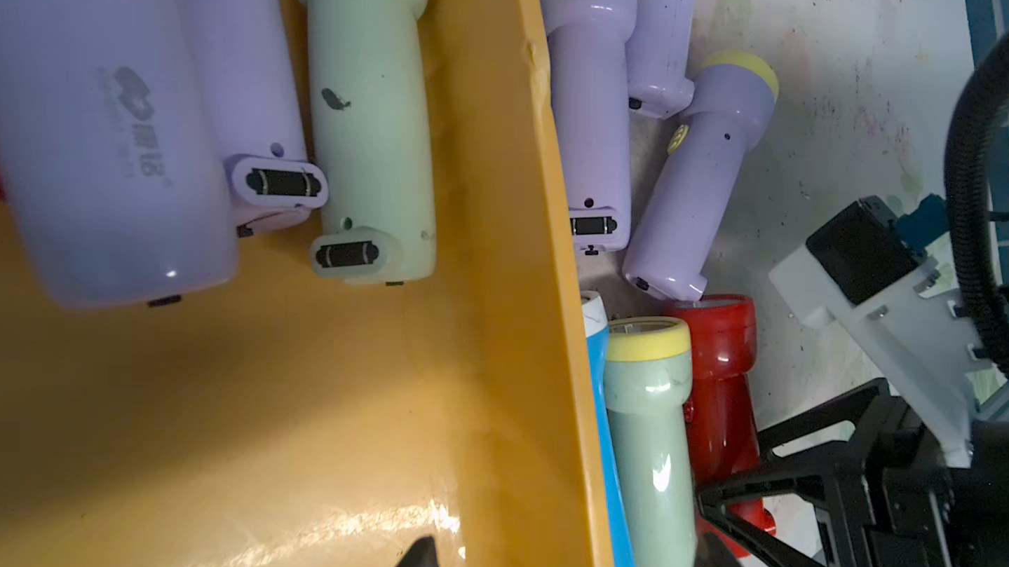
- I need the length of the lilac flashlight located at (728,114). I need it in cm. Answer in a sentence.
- It measures roughly 12 centimeters.
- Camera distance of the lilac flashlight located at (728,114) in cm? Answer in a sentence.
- The depth is 23 centimeters.
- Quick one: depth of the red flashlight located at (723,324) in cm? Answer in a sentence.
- It's 22 centimeters away.
